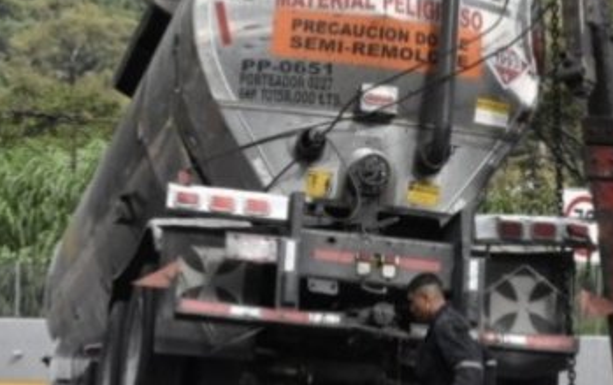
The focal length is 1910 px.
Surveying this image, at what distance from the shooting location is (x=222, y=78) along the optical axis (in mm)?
11051

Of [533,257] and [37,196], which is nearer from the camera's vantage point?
[533,257]

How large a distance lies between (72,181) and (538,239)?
24.7 meters

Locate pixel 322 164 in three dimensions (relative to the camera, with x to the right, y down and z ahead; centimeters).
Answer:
(9, -16, 1108)

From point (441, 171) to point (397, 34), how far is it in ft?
2.76

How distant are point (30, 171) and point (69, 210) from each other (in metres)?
1.44

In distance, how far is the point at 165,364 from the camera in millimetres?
10875

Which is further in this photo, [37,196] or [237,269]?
[37,196]

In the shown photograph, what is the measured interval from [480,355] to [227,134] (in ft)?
7.49

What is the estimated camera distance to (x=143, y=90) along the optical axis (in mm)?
12560

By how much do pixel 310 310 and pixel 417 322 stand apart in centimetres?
61

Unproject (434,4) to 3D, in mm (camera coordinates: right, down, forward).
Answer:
(746, -1095, 11125)

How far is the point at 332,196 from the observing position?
436 inches

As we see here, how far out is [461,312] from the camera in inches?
427

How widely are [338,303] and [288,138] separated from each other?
3.27 ft

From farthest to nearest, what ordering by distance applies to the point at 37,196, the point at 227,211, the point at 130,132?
the point at 37,196 → the point at 130,132 → the point at 227,211

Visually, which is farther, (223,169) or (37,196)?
(37,196)

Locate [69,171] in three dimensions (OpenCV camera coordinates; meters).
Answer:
(-4.37, -0.39, 35.62)

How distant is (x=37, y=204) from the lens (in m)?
35.4

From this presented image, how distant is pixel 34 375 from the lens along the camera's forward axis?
89.4 feet

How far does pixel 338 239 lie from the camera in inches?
422

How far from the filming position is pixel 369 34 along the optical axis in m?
11.0

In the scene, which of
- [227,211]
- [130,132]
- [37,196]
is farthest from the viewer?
[37,196]
